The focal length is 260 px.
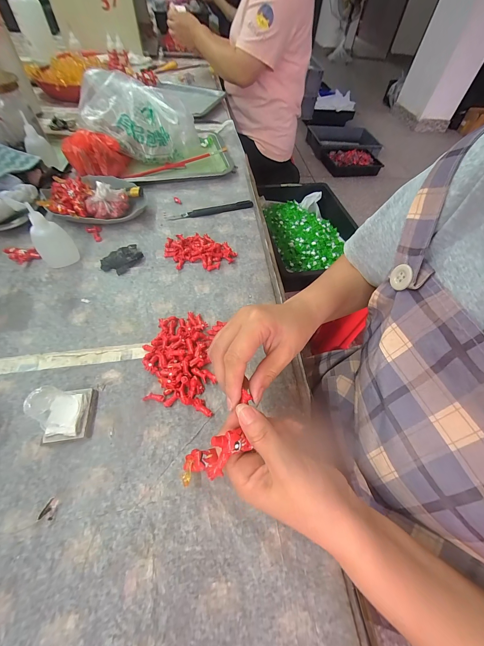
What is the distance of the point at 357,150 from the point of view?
1887 millimetres

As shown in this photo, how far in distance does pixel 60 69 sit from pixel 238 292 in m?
0.863

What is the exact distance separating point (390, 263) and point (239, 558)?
1.027 feet

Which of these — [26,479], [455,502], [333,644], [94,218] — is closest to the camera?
[455,502]

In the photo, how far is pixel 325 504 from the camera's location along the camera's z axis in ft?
0.588

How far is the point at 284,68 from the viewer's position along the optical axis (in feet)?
2.592

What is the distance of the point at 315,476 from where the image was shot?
7.32 inches

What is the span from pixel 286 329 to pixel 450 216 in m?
0.160

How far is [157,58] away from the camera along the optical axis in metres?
1.013

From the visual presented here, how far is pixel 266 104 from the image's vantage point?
2.820ft

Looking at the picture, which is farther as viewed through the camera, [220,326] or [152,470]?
[220,326]

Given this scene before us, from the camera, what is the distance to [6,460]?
26.7cm

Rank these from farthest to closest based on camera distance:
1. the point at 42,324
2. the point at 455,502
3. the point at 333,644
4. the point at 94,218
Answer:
the point at 94,218
the point at 42,324
the point at 333,644
the point at 455,502

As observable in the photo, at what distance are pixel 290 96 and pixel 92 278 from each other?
0.939 meters

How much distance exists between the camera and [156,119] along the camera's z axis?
20.82 inches

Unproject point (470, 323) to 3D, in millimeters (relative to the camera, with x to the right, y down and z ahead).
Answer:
(166, 0, 184)

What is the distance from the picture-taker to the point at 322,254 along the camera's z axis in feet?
2.593

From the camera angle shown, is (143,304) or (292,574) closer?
(292,574)

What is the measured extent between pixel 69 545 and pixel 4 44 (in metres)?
0.942

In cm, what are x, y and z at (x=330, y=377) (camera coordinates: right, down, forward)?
(13.4, 8.0, 39.4)

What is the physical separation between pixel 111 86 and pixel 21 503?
0.658 metres

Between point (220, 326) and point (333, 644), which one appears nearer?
point (333, 644)

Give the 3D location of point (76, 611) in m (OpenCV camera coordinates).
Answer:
(-0.123, 0.215, 0.215)
